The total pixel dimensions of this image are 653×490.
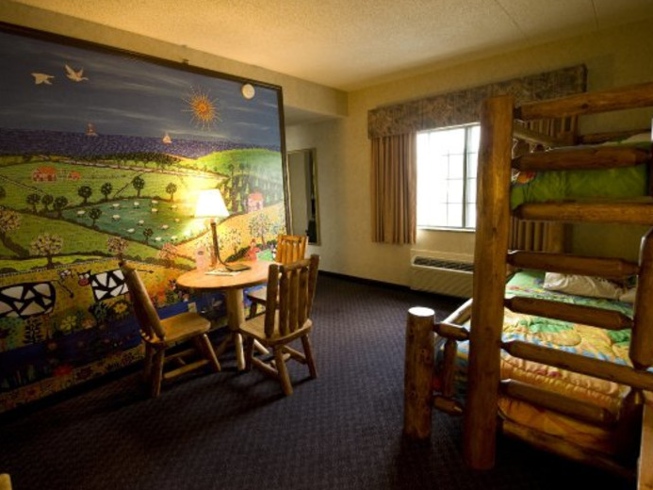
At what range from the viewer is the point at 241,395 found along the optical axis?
2329 millimetres

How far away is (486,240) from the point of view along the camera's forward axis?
4.59 ft

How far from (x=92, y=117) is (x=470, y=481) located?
325 centimetres

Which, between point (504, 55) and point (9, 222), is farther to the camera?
point (504, 55)

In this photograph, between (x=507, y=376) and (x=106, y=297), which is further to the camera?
(x=106, y=297)

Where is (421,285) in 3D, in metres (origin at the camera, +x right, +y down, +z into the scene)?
(1.17, 0.49, 4.14)

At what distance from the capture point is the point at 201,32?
2.63 metres

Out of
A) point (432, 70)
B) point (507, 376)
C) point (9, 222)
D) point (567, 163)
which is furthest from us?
point (432, 70)

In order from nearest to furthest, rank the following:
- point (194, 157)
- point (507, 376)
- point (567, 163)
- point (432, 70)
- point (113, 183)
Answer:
point (567, 163)
point (507, 376)
point (113, 183)
point (194, 157)
point (432, 70)

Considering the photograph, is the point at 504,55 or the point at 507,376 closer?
the point at 507,376

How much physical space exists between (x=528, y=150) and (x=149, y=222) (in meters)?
3.25

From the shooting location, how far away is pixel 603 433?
1.42 meters

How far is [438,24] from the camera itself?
106 inches

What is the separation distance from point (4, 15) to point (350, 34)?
2.37 meters

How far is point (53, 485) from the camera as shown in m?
1.65

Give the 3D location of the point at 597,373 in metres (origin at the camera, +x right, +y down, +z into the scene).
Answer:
(1.02, 0.48, 1.28)

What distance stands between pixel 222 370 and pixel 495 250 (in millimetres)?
2203

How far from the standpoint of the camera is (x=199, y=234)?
3.05 meters

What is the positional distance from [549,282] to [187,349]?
315cm

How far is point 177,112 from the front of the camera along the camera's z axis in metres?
2.83

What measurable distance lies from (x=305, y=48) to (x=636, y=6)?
2544 millimetres

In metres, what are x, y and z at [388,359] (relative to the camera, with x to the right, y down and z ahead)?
(0.50, 0.93, 2.73)

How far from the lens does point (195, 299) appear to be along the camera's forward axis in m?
3.09
